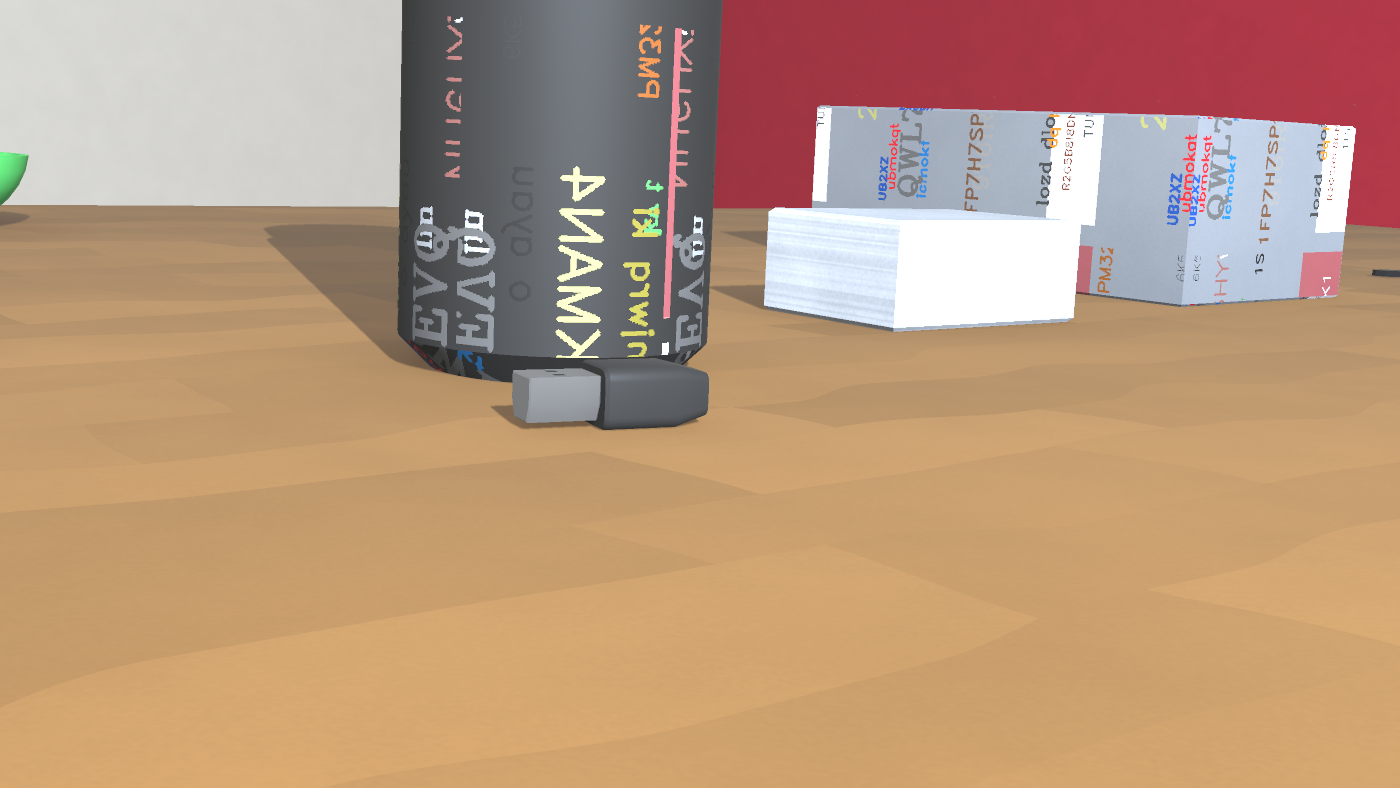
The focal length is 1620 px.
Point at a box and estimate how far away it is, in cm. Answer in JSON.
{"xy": [1123, 188], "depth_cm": 51.4}
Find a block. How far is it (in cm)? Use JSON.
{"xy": [920, 267], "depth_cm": 40.5}
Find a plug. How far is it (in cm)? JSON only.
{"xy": [612, 394], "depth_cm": 25.4}
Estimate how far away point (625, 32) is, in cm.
28.6
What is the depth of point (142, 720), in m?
0.127
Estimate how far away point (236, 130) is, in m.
3.252
